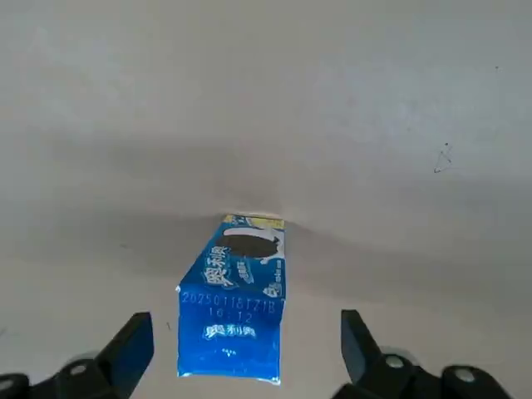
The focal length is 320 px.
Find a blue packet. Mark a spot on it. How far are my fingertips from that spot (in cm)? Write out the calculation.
Where the fingertips would meet: at (249, 313), depth ≈ 15.6 cm
Blue packet: at (231, 291), depth ≈ 17.9 cm
Ahead = object depth − fingertip depth = 17.9 − 15.6 = 2.3 cm
Right of the fingertips ≈ -1.1 cm
Down from the fingertips ≈ -0.4 cm
Total distance = √(ahead² + right² + down²) = √(2.3² + (-1.1)² + (-0.4)²) = 2.6 cm
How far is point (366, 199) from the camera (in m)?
0.335
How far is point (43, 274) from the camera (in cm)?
36.3
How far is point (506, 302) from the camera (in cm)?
35.8
